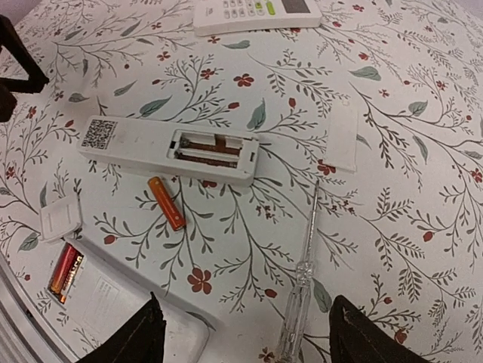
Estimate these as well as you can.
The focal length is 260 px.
Determine how far the end effector tips are from the QR-code remote. I need it in mm. Roughly is fine. Write numbers in words.
one hundred seventy-six millimetres
Determine how far the end effector tips are from the floral table cover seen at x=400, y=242. I need it in mm. Roughly is fine. Write numbers in words.
one hundred thirty-six millimetres
Determine how far the end effector tips are from the orange battery seen at x=175, y=218. I need it in mm. Roughly is fine. Write numbers in words.
ninety-four millimetres
